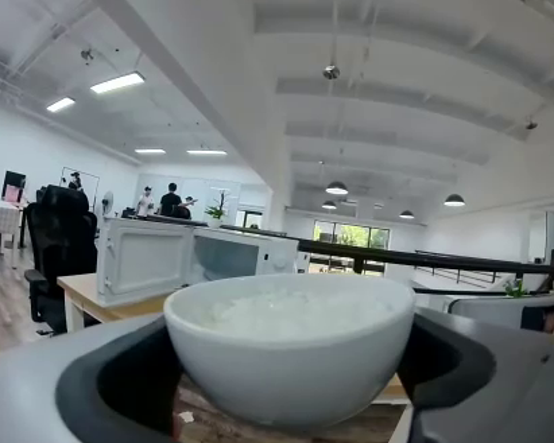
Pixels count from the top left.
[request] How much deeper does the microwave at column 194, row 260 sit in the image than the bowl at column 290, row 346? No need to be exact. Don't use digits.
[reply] Eighty centimetres.
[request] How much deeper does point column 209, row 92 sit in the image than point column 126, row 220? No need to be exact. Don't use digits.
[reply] One hundred twenty-one centimetres.
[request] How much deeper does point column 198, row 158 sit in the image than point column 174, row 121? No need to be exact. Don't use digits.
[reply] One hundred seven centimetres.
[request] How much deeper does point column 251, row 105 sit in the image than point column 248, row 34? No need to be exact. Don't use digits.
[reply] Sixty-four centimetres.
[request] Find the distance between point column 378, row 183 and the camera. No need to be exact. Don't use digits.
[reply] Five hundred fifty-eight centimetres.
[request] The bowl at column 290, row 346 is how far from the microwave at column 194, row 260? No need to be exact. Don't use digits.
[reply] Eighty-nine centimetres.
